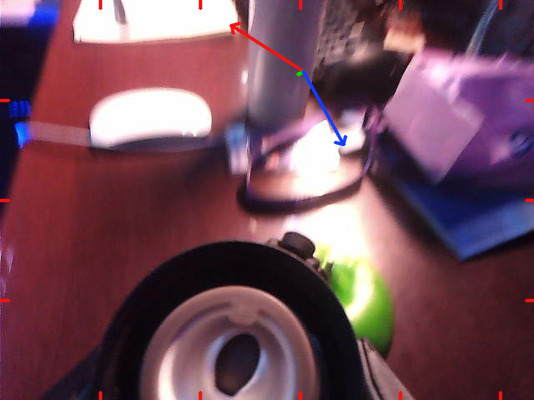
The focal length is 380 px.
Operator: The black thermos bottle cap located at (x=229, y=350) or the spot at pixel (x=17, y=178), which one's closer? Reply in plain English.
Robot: The black thermos bottle cap located at (x=229, y=350) is closer.
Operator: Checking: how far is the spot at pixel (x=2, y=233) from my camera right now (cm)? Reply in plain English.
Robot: It's roughly 28.1 cm from the lens.
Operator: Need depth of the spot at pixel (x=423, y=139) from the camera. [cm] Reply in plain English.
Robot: 33.0 cm or so.
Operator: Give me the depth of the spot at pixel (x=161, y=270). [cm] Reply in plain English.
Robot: About 9.5 cm.
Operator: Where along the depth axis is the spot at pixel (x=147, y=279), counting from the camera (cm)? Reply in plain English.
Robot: 9.3 cm or so.
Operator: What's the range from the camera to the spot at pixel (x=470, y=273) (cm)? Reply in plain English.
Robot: 29.0 cm or so.
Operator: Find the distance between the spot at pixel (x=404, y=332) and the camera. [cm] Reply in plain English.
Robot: Around 25.3 cm.
